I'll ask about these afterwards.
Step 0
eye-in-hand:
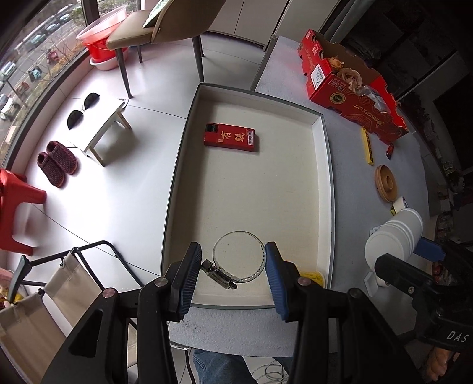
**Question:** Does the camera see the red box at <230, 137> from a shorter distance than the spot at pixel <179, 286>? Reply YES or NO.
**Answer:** NO

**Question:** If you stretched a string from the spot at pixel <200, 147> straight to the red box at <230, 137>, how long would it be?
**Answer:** 4.1 cm

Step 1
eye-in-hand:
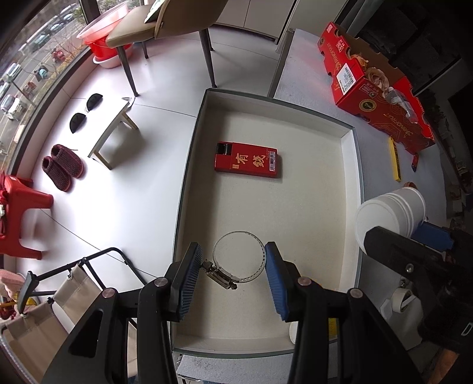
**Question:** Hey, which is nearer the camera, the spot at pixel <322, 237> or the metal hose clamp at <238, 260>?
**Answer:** The metal hose clamp at <238, 260>

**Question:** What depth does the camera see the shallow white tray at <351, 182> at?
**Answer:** 20.4 cm

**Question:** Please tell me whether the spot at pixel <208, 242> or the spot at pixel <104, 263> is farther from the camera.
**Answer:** The spot at pixel <104, 263>

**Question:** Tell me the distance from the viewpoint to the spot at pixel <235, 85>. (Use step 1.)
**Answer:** 85.5 cm

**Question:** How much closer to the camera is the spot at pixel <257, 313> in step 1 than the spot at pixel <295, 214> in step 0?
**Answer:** 6.5 cm

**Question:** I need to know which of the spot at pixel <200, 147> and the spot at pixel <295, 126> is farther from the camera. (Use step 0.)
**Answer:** The spot at pixel <295, 126>

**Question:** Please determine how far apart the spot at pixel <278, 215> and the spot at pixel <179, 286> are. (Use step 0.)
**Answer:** 18.1 cm

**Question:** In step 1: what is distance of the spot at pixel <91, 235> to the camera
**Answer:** 63.1 cm

